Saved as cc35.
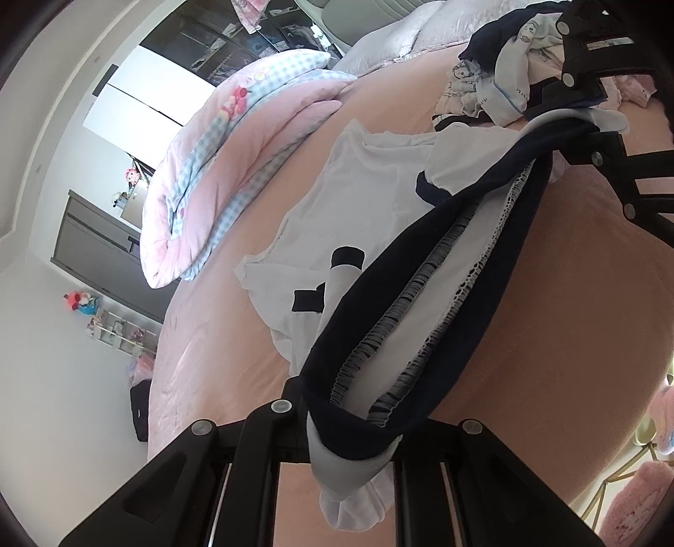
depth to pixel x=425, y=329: 7.7 cm
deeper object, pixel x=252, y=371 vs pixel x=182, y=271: pixel x=182, y=271
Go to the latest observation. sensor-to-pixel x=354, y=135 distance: 35.1 cm
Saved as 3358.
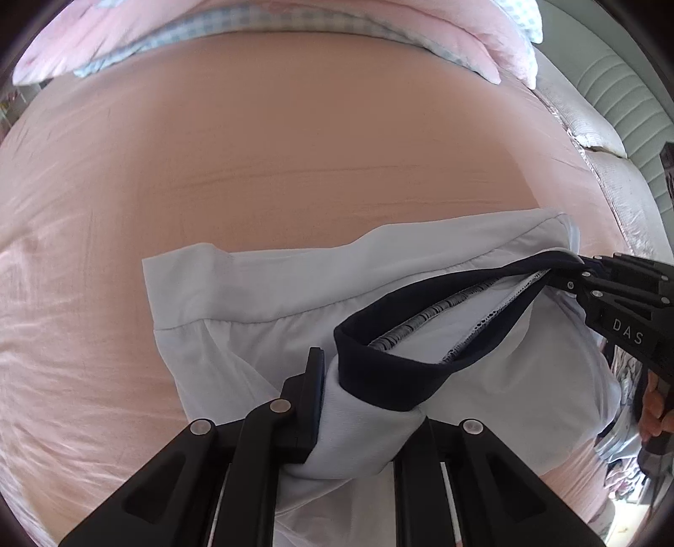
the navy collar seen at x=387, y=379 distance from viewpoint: 7.0 cm
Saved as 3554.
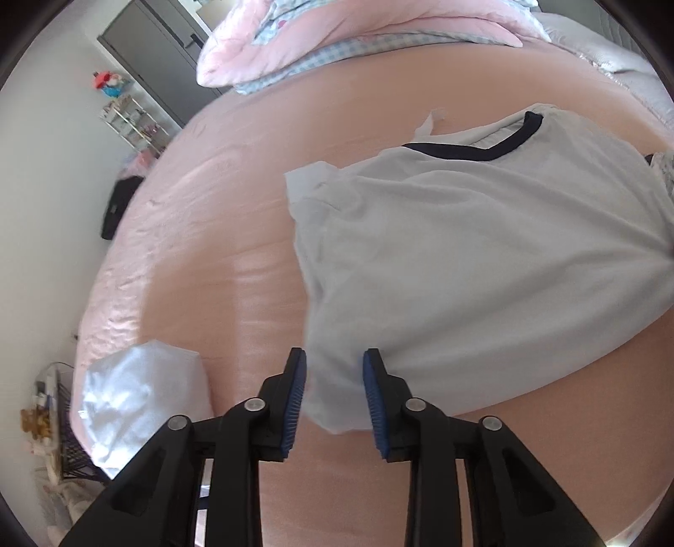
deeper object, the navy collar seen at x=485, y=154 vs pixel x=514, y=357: the navy collar seen at x=485, y=154
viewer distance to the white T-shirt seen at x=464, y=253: 14.2 cm
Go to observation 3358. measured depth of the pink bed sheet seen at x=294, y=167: 17.7 cm
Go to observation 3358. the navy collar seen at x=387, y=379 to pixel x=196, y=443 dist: 6.2 cm
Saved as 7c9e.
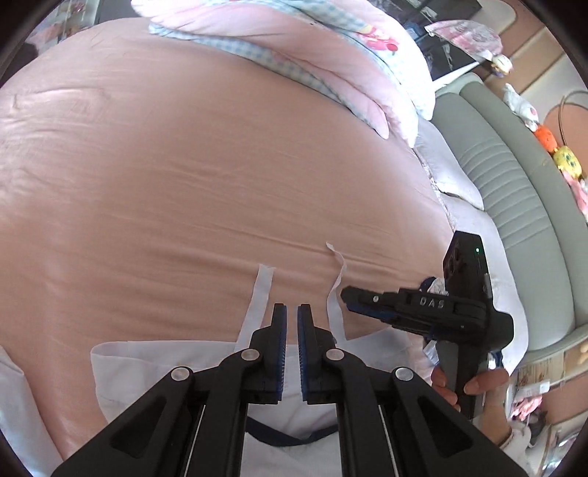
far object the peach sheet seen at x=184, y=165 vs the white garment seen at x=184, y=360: the peach sheet
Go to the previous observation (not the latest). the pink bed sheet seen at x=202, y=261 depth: 29.2 cm
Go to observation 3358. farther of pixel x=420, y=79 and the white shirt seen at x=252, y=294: pixel x=420, y=79
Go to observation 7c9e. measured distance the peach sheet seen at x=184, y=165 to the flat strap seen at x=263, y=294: 17.0 cm
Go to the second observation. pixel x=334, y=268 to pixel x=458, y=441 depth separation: 8.1 cm
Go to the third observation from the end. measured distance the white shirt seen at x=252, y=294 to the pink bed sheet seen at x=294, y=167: 10.3 cm
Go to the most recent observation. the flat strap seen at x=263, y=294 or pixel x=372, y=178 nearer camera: the flat strap seen at x=263, y=294
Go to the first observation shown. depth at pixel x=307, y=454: 6.8 cm
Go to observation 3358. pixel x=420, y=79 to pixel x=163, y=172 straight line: 32.1 cm
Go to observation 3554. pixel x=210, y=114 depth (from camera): 72.2 cm
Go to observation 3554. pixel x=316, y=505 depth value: 12.8 cm
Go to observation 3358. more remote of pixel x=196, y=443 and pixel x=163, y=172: pixel x=163, y=172
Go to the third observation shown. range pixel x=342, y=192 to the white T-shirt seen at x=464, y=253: 10.1 cm
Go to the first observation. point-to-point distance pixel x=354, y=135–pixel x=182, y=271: 70.0 cm
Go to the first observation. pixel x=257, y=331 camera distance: 34.8 cm
